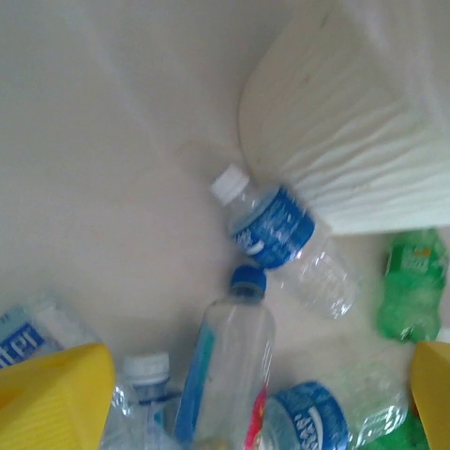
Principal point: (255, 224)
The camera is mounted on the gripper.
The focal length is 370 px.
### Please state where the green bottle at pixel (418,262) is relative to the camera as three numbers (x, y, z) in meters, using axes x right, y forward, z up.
[0.169, 0.380, -0.039]

